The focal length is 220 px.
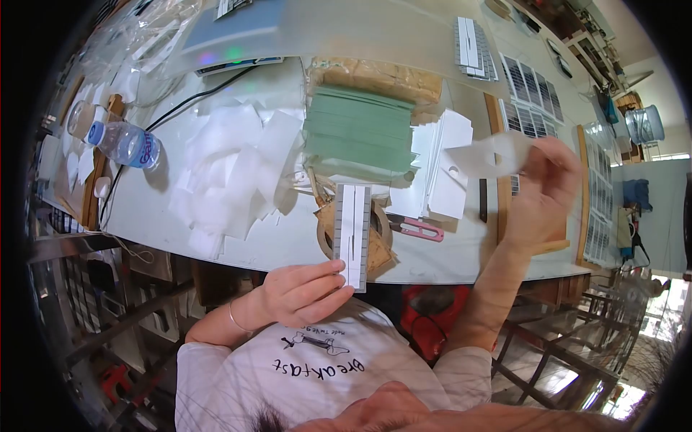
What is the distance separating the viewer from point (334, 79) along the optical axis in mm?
245

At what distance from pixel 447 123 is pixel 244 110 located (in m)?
0.297

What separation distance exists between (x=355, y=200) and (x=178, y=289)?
2.681ft

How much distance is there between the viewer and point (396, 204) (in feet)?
1.054

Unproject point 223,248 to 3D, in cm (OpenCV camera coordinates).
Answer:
(-20.9, 4.0, 27.9)

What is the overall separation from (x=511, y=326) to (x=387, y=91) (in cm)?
113.2

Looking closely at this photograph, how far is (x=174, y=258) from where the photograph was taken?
22.94 inches

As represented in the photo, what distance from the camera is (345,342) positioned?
0.285m

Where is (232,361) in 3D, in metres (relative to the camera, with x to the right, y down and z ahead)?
(-0.189, 0.200, 0.226)

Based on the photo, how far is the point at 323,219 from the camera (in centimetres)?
25.9

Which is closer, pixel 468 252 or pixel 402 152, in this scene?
pixel 402 152

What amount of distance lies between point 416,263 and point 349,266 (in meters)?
0.122

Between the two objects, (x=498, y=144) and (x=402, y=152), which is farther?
(x=402, y=152)

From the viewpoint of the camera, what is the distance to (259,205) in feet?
0.934

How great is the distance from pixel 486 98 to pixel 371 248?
0.388 meters

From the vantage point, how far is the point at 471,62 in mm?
218

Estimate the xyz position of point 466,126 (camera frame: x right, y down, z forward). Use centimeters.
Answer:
(15.6, -14.4, 28.7)

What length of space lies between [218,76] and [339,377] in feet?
1.660

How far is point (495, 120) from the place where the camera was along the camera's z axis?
1.118 feet

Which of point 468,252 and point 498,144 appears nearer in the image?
point 498,144

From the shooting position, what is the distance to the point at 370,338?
302 mm
